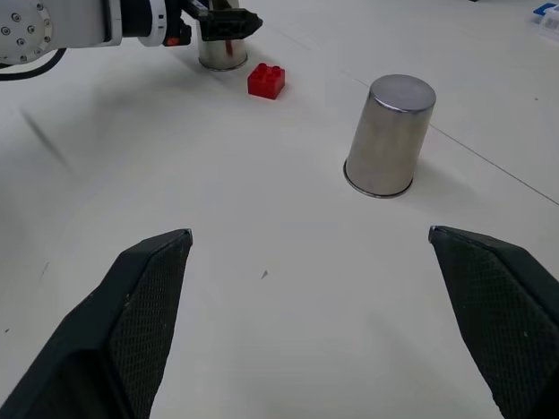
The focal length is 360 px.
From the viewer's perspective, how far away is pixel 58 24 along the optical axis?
0.910 ft

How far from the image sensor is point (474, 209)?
0.955ft

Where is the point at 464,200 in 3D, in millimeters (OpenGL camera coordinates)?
(155, 7, -297)

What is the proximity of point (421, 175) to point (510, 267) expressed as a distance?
0.258m

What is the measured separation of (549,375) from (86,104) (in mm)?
404

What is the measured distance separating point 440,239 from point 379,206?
0.642 feet

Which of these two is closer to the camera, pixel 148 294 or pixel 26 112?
pixel 148 294

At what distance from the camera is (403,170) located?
0.928ft

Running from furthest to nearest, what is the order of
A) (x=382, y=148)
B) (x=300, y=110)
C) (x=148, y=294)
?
(x=300, y=110)
(x=382, y=148)
(x=148, y=294)

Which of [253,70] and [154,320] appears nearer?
[154,320]

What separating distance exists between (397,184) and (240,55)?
24.5 cm

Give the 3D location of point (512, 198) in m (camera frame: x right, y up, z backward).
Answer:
(0.198, 0.010, -0.299)

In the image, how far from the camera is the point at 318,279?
24.7cm

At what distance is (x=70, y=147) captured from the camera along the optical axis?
321 mm

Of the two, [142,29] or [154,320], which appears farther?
[142,29]

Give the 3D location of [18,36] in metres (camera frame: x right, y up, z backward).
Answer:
(-0.196, 0.130, -0.260)

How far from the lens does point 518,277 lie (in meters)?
0.069

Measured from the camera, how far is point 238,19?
35.7 cm

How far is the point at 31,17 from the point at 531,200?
0.423 m

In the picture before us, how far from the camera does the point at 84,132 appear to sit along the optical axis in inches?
13.10

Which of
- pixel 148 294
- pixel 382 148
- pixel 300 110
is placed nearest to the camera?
pixel 148 294

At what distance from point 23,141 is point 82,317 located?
0.343m

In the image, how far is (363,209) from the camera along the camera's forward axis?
11.39 inches
